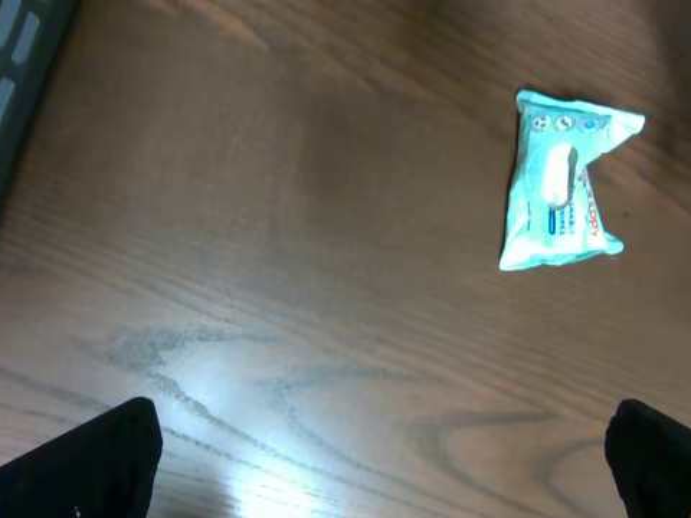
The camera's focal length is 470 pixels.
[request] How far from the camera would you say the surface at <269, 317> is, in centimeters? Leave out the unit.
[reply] 32.0
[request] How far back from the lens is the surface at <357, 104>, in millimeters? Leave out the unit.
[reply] 323
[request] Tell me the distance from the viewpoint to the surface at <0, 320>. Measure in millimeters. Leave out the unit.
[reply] 303
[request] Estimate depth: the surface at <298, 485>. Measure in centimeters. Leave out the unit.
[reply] 32.5
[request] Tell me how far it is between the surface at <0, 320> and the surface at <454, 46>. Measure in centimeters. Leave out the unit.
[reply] 34.8
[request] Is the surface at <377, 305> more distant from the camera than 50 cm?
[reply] No
